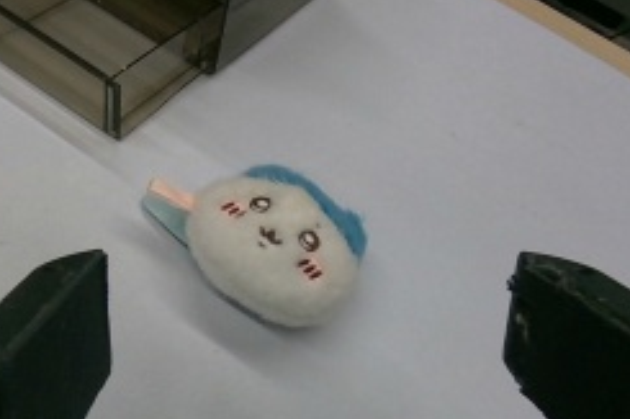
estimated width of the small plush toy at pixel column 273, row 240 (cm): 6.1
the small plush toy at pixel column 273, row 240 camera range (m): 0.183
